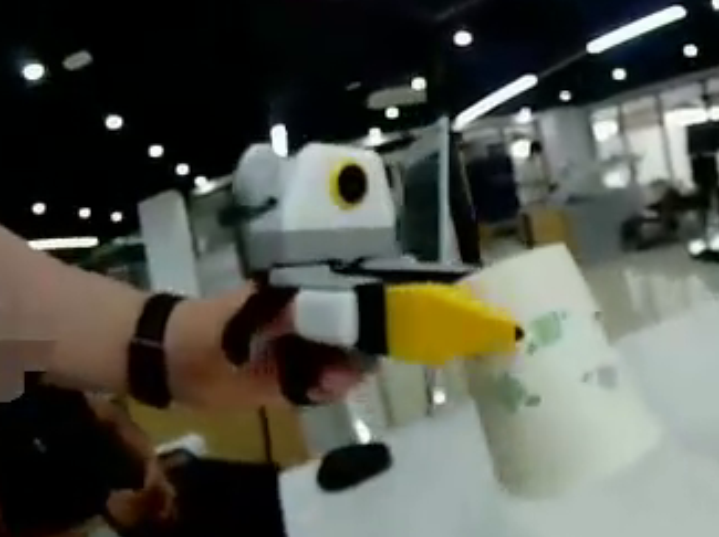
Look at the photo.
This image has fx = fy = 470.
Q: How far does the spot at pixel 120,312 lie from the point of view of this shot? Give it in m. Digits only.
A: 0.280
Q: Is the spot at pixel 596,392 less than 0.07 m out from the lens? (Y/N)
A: N.
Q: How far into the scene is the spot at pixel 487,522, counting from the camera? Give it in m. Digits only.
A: 0.365
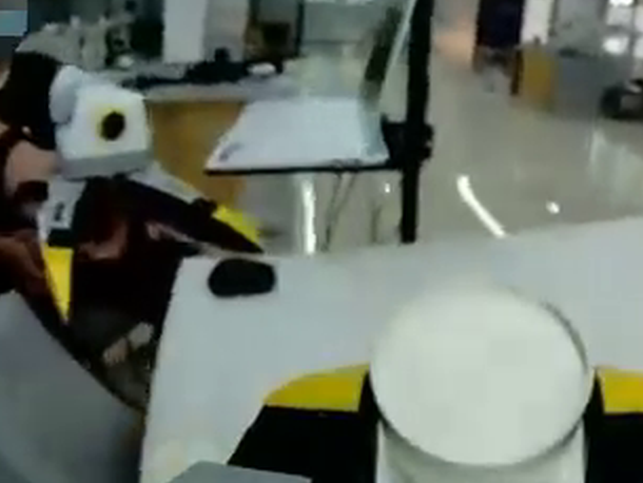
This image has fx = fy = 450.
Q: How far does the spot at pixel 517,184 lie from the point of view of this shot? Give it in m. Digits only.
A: 3.041
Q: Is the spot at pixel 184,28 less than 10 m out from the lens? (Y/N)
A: Y.
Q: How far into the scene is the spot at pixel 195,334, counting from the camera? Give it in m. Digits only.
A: 0.531
